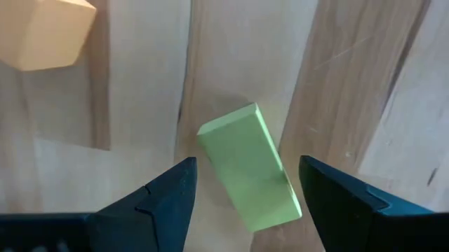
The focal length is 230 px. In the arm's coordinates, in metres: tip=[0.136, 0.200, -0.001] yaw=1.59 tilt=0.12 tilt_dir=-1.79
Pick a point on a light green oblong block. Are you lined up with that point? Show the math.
Light green oblong block: pixel (250, 168)
Spot straight below the gripper: (250, 165)
Offset right in the picture ≈ 0.000 m
Offset up in the picture ≈ 0.001 m
Picture right, in the arm's axes = (cos(yaw), sin(yaw)) = (cos(1.59), sin(1.59)) = (-0.019, 1.000)
Picture up, in the arm's axes = (-sin(yaw), cos(yaw)) = (-1.000, -0.019)
Move = offset right × picture right + offset up × picture up = 0.000 × (-0.019, 1.000) + 0.001 × (-1.000, -0.019) = (-0.001, 0.000) m
Goal = tip + move = (0.136, 0.200) + (-0.001, 0.000) = (0.135, 0.200) m
Length of the move = √((-0.001)² + 0.000²) = 0.001 m
Lined up (within 0.02 m)? 0.001 < 0.02, so yes
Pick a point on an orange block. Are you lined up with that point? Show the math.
Orange block: pixel (45, 31)
Spot straight below the gripper: (250, 165)
Offset right in the picture ≈ -0.078 m
Offset up in the picture ≈ 0.060 m
Picture right, in the arm's axes = (cos(yaw), sin(yaw)) = (cos(1.59), sin(1.59)) = (-0.019, 1.000)
Picture up, in the arm's axes = (-sin(yaw), cos(yaw)) = (-1.000, -0.019)
Move = offset right × picture right + offset up × picture up = -0.078 × (-0.019, 1.000) + 0.060 × (-1.000, -0.019) = (-0.059, -0.079) m
Goal = tip + move = (0.136, 0.200) + (-0.059, -0.079) = (0.077, 0.121) m
Length of the move = √((-0.059)² + (-0.079)²) = 0.099 m
Lined up (within 0.02 m)? 0.099 ≥ 0.02, so no
